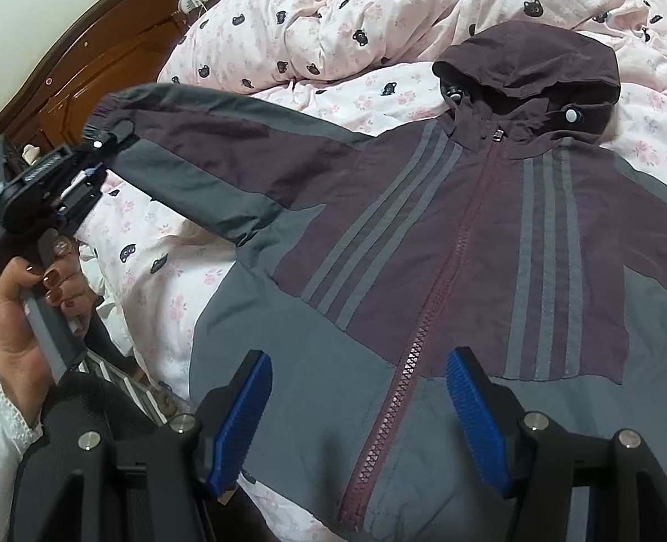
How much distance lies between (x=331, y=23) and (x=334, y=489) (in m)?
0.68

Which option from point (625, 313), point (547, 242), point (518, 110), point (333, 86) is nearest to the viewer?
point (625, 313)

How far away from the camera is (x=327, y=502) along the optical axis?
0.17m

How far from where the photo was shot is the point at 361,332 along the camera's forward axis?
0.22m

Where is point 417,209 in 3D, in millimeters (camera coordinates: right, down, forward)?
(68, -50, 274)

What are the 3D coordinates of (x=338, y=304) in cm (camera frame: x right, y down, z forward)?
(0.3, 2.3, 23.7)

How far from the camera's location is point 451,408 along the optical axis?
0.544 feet

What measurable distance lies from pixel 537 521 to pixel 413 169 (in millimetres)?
309

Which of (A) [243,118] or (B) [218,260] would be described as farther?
(B) [218,260]

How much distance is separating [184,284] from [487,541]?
33.8 centimetres

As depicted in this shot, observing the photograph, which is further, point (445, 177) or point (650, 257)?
point (445, 177)

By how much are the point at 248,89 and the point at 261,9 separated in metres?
0.19

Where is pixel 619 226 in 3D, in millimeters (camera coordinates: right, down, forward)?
(225, -34, 200)

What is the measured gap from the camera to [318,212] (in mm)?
313

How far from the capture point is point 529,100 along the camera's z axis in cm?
29.6

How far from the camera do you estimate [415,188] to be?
0.962 ft

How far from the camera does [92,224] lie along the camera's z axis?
514mm

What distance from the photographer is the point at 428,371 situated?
183mm

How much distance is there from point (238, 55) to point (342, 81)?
0.821 ft

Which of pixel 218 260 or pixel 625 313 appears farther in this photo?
pixel 218 260

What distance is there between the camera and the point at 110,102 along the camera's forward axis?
249 millimetres

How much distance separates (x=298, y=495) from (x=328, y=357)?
9.2 cm

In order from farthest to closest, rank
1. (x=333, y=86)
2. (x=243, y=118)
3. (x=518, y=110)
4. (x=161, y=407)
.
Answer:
(x=161, y=407) → (x=333, y=86) → (x=518, y=110) → (x=243, y=118)
